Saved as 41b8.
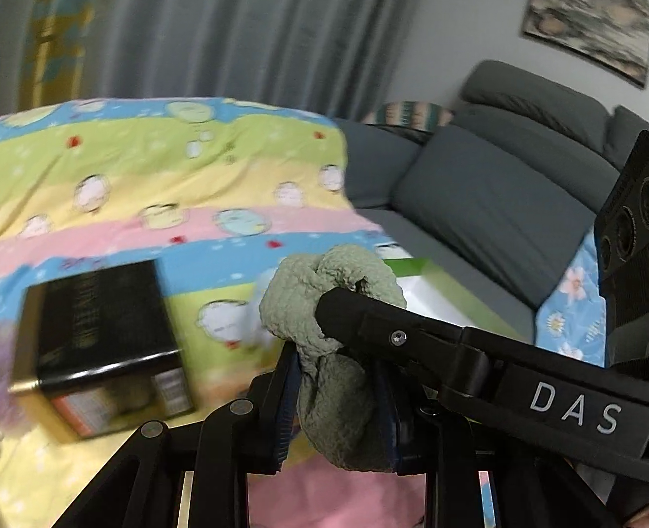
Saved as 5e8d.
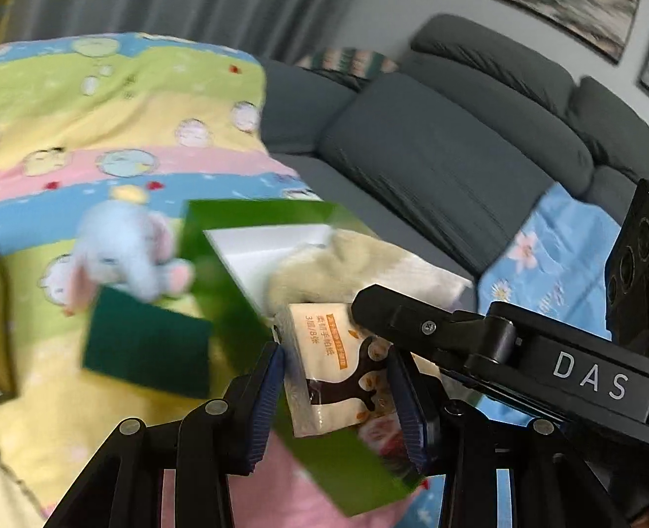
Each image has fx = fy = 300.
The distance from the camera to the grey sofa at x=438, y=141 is 26 inches.
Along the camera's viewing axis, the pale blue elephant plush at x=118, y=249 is 6 inches out.
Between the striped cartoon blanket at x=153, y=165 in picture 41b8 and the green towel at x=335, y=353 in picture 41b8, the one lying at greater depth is the striped cartoon blanket.
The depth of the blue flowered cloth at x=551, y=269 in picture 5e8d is 21 inches.
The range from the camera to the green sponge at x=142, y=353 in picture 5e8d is 6 inches.
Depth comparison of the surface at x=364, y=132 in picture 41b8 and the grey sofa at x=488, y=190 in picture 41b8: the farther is the surface at x=364, y=132 in picture 41b8.
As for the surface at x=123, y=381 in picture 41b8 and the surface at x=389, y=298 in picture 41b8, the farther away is the surface at x=123, y=381 in picture 41b8.
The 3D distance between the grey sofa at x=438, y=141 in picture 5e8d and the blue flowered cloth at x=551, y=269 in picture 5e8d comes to 16 inches.
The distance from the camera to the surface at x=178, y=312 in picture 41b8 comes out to 13 inches.
